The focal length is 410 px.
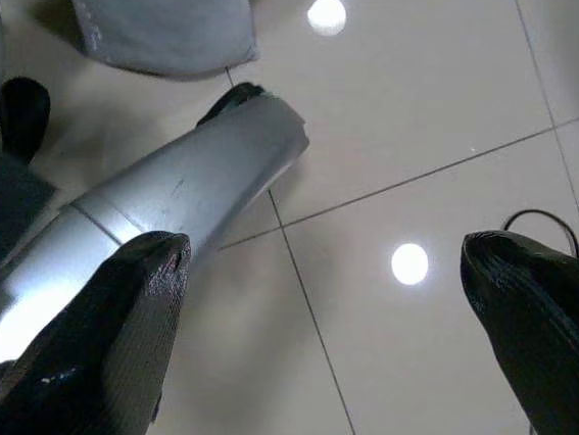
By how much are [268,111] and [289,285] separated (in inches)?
16.75

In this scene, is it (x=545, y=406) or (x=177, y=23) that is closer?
(x=545, y=406)

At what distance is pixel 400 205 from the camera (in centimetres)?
70.2

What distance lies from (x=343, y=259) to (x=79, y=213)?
538 millimetres

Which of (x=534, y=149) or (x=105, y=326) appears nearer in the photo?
(x=105, y=326)

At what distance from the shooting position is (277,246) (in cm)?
65.9

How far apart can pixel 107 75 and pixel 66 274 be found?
0.526 meters

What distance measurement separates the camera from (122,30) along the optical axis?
0.522 m

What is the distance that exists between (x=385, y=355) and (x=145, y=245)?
0.672 meters

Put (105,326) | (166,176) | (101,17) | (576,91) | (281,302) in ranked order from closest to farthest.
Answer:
1. (105,326)
2. (166,176)
3. (101,17)
4. (281,302)
5. (576,91)

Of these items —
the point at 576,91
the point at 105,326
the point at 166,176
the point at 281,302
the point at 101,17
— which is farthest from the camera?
the point at 576,91

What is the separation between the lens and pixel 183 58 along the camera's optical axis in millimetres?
580

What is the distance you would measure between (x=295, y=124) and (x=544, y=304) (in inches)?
9.90

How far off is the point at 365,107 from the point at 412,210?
0.631 feet

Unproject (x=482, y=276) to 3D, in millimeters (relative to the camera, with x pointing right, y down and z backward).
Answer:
(43, 13, -91)

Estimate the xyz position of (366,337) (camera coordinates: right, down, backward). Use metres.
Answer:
(0.126, 0.199, -0.687)

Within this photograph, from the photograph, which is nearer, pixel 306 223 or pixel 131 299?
pixel 131 299

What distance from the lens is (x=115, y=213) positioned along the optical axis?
183 millimetres

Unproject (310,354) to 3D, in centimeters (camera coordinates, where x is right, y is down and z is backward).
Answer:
(3.4, 22.2, -67.0)

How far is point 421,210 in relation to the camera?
0.710 m

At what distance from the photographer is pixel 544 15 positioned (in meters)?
0.793

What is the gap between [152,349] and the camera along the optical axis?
8.0 cm

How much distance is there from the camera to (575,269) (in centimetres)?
7.3
